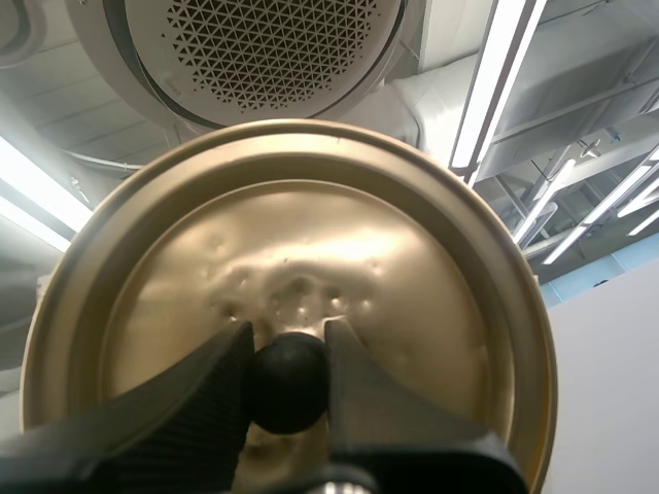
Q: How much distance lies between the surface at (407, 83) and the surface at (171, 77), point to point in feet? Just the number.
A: 4.9
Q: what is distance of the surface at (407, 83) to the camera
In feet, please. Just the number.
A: 7.5
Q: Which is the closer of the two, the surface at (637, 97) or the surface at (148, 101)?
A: surface at (148, 101)
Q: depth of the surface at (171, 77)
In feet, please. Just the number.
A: 3.8
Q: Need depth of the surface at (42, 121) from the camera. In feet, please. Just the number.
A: 7.0
